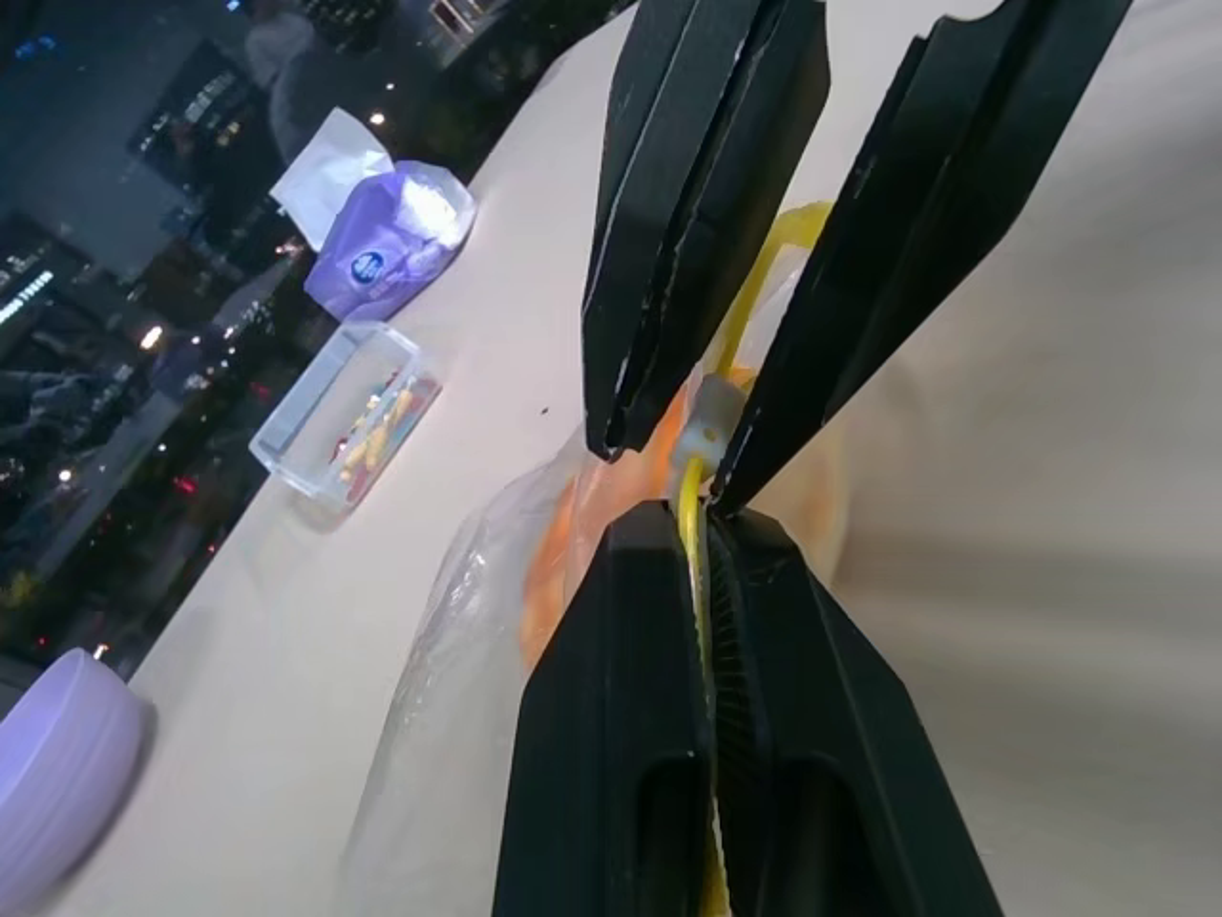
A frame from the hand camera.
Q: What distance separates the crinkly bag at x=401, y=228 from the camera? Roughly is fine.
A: About 0.54 m.
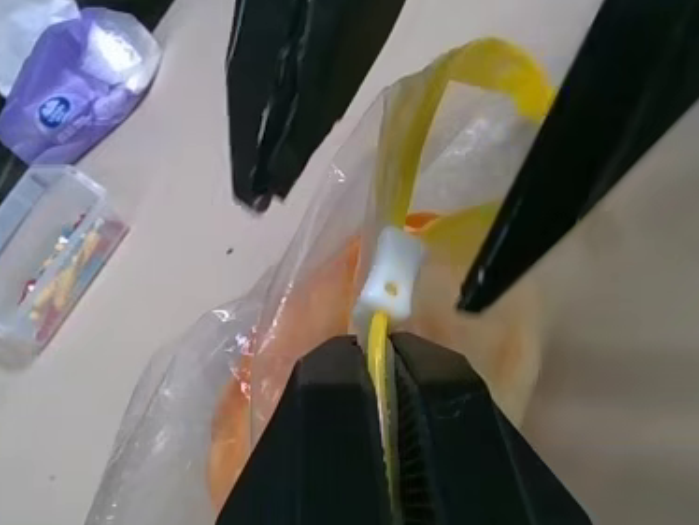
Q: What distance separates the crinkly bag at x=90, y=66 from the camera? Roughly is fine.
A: About 0.54 m.
